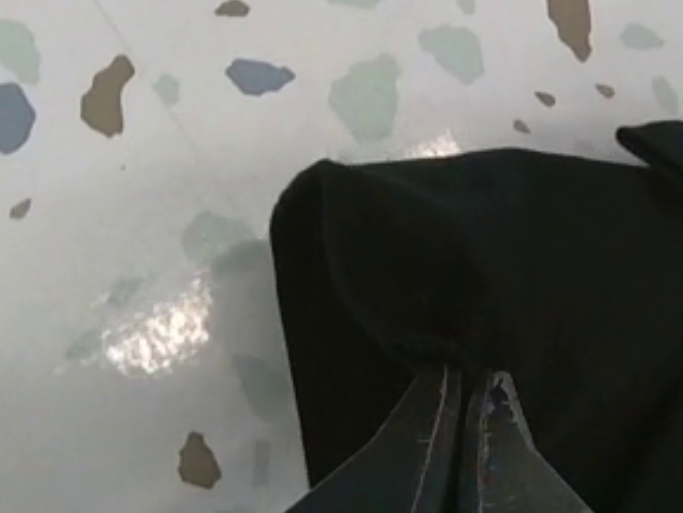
Q: Work out how far the surface at [594, 230] is from the camera's viewpoint.
A: 217 millimetres
Q: distance camera the surface at [483, 17]
A: 249 millimetres
Q: From this vantage point, how far off is the surface at [282, 464]?
A: 219 millimetres
